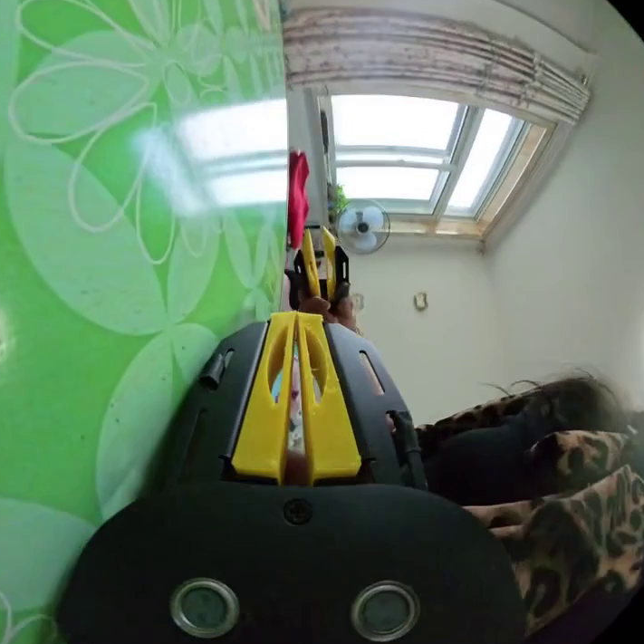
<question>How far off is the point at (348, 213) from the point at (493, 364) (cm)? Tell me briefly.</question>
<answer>Between the point at (493, 364) and the point at (348, 213), the distance is 257 cm.</answer>
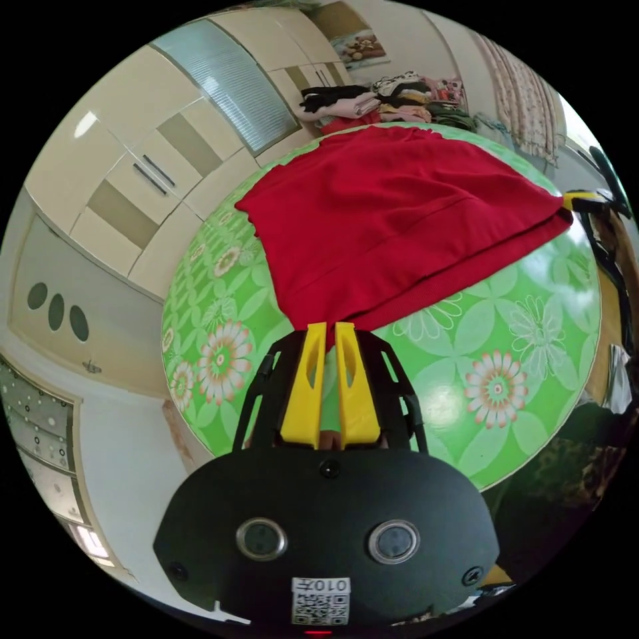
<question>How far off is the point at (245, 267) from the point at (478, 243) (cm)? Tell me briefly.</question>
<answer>Between the point at (478, 243) and the point at (245, 267), the distance is 38 cm.</answer>
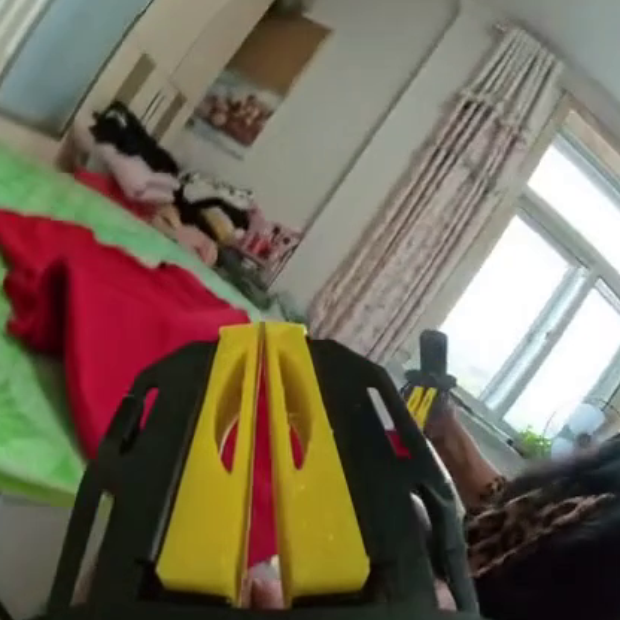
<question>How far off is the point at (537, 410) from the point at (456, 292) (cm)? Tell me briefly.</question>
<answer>Between the point at (456, 292) and the point at (537, 410), the distance is 128 cm.</answer>
